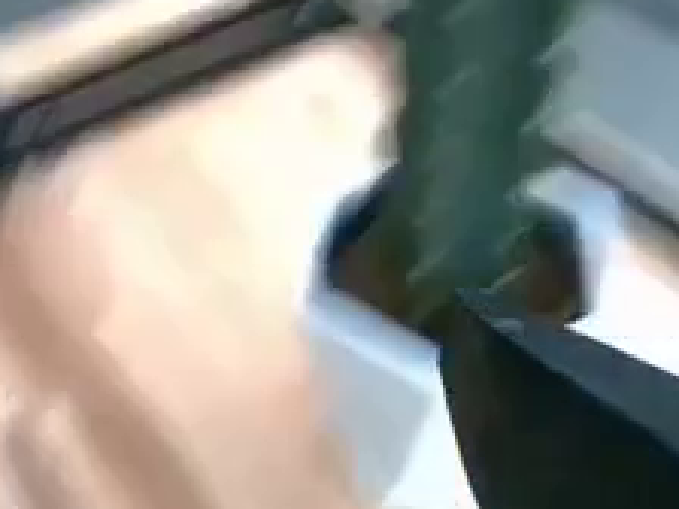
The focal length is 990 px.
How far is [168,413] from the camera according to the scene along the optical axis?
55.9 centimetres

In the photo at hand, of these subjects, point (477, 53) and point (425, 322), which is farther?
point (425, 322)

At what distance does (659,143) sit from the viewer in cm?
198.0

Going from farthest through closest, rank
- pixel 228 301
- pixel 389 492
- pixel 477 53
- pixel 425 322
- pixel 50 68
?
pixel 50 68 → pixel 228 301 → pixel 389 492 → pixel 425 322 → pixel 477 53

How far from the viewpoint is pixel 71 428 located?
21.67 inches

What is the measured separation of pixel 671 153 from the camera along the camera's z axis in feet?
6.425

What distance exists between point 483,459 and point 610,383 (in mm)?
20

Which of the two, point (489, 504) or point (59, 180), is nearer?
point (489, 504)

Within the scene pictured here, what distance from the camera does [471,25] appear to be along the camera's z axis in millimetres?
353

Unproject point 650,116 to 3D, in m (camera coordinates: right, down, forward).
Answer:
(0.583, -0.273, 2.036)

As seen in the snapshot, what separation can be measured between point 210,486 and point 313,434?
2.47 inches

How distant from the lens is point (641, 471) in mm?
80

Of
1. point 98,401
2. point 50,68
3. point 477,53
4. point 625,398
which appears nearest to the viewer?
point 625,398

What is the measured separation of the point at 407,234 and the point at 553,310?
67mm

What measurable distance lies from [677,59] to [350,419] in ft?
6.006

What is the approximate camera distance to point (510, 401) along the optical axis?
0.097 m

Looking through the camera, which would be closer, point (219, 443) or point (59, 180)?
point (219, 443)

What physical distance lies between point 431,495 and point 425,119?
7.99 inches

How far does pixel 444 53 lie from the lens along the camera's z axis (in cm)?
37.0

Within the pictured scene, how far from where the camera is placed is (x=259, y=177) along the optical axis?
69.6 centimetres

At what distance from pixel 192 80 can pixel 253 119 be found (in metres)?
0.073

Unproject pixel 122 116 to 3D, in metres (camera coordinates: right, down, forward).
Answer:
(-0.170, -0.108, 0.749)

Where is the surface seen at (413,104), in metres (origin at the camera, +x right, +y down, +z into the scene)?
(0.028, -0.061, 0.409)
